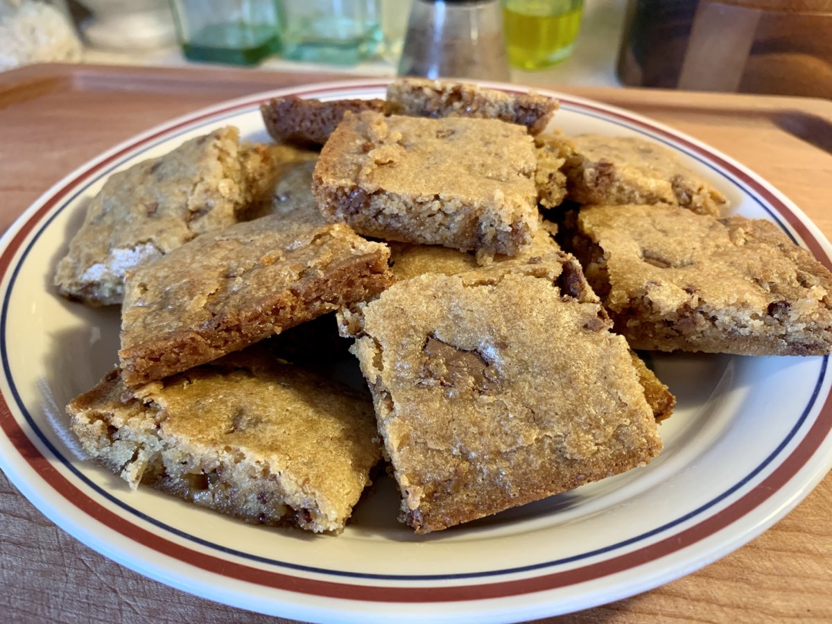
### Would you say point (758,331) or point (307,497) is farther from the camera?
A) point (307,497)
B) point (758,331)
B

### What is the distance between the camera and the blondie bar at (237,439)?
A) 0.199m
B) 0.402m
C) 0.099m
A

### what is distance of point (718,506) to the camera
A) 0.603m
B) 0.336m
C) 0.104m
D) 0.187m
D

